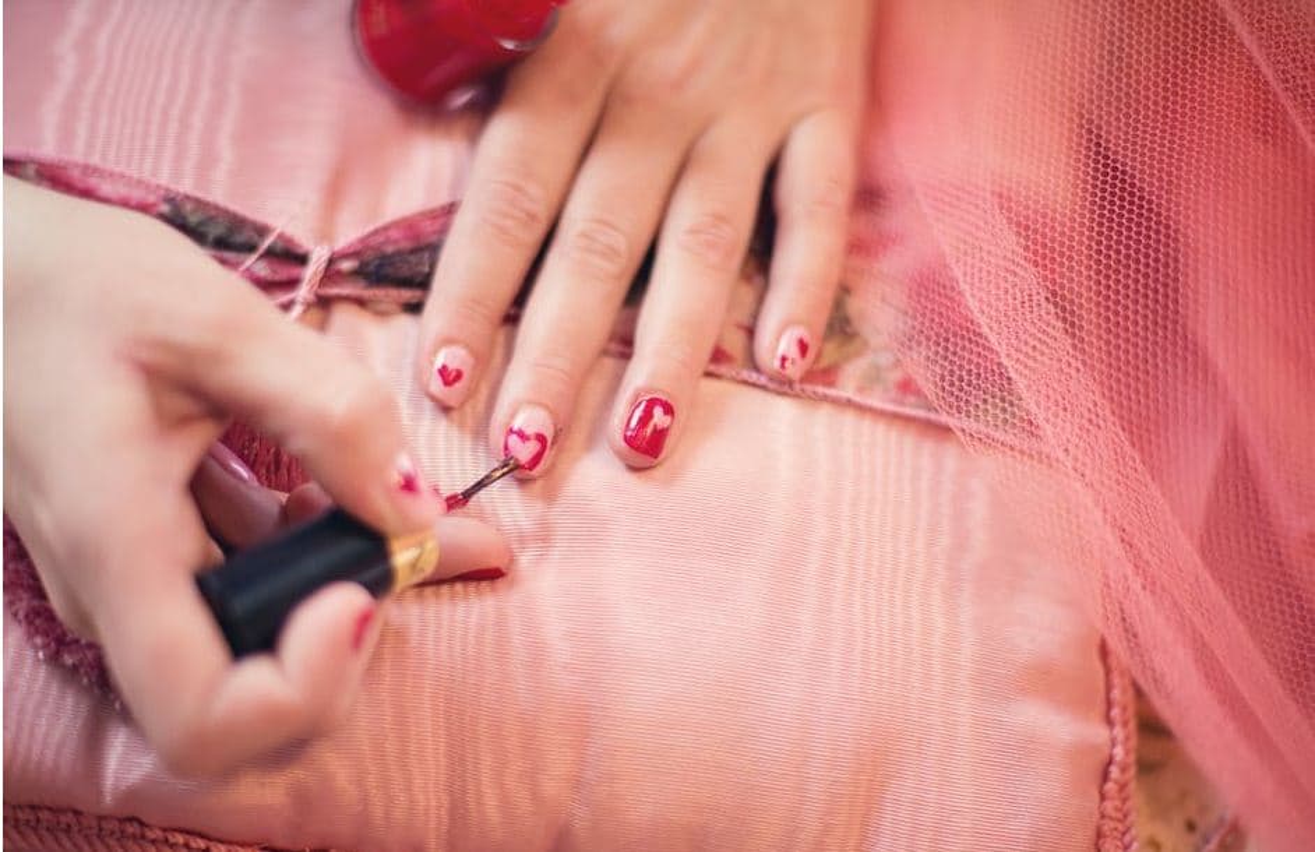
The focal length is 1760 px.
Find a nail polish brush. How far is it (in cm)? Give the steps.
Pixel: (320, 564)
Endpoints: (211, 609), (518, 467)
Span in the image = sqrt((518 - 211)^2 + (609 - 467)^2) = 338 px
Actual span: about 7.8 cm
Distance from the camera = focal length * actual span / span in the image = 1760 * 7.8 / 338 = 40.6 cm
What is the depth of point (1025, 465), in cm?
52.5
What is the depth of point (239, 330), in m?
0.412
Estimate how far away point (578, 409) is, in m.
0.538
